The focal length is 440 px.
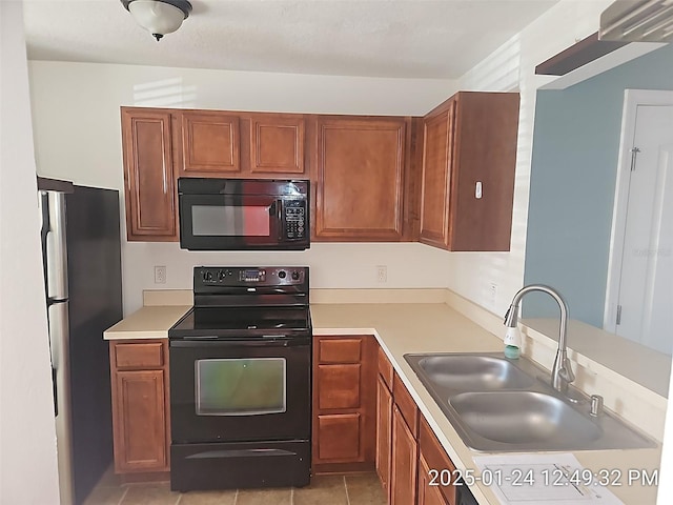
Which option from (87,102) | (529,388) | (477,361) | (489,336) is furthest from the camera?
(87,102)

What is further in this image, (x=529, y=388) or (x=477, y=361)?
(x=477, y=361)

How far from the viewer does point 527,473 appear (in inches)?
41.7

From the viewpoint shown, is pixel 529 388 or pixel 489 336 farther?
pixel 489 336

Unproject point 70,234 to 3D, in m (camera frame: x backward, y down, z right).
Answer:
(-2.05, -0.09, -1.24)

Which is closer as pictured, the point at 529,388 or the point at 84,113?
the point at 529,388

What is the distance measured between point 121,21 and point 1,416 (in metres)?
1.98

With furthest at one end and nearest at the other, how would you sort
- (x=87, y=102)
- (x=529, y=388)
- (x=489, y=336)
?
(x=87, y=102) → (x=489, y=336) → (x=529, y=388)

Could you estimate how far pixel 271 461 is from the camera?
2328 millimetres

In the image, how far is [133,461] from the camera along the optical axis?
2.34m

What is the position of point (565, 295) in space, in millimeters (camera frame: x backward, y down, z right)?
(-1992, 194, 1044)

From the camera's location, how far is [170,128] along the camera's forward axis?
7.95ft

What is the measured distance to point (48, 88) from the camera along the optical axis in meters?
2.59

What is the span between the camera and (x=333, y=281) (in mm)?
2912

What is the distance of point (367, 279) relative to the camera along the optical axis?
294 cm

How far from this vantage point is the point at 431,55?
2.35 meters

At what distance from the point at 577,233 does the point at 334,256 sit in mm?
1449

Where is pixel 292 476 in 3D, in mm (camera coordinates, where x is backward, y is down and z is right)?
(-2352, 1203, -235)

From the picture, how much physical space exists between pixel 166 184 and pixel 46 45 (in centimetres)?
92

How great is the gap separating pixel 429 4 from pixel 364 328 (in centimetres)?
155

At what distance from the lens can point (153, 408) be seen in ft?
7.60

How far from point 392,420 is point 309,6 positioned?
182cm

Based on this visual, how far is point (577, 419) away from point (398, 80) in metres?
2.20
